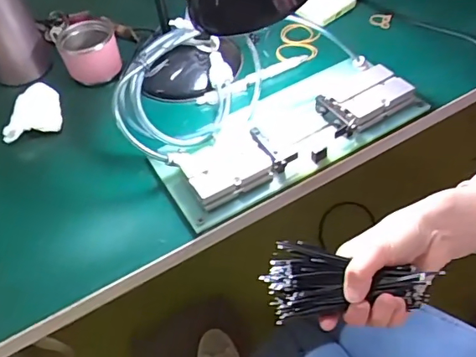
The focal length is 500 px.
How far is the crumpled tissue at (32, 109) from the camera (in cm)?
59.3
